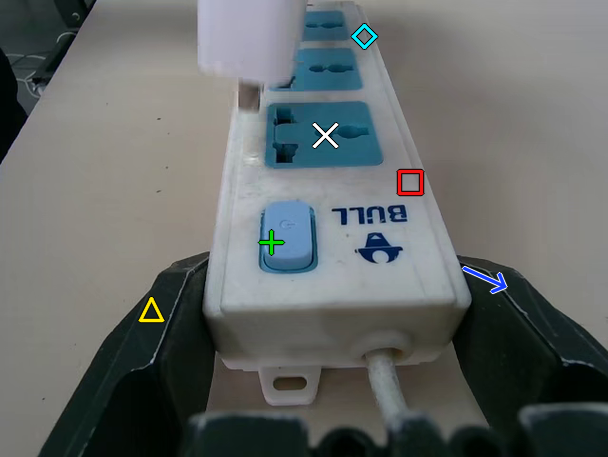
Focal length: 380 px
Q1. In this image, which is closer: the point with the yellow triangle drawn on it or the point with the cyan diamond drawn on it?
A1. Between the point with the yellow triangle drawn on it and the point with the cyan diamond drawn on it, the one more in the foreground is the point with the yellow triangle drawn on it.

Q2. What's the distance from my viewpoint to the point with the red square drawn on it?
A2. The z-distance from the camera to the point with the red square drawn on it is 93 mm.

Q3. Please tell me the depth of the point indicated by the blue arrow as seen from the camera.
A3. The distance between the lens and the point indicated by the blue arrow is 69 mm.

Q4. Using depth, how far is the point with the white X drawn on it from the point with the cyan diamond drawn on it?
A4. The direct distance between the point with the white X drawn on it and the point with the cyan diamond drawn on it works out to 66 mm.

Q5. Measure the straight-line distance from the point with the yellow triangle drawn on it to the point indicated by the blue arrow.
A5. A straight line from the point with the yellow triangle drawn on it to the point indicated by the blue arrow would be 65 mm long.

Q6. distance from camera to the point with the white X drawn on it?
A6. The range from the camera to the point with the white X drawn on it is 109 mm.

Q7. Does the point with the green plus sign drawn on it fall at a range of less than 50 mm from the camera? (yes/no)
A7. no

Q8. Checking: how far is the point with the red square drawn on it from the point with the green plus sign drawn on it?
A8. The straight-line distance between the point with the red square drawn on it and the point with the green plus sign drawn on it is 39 mm.

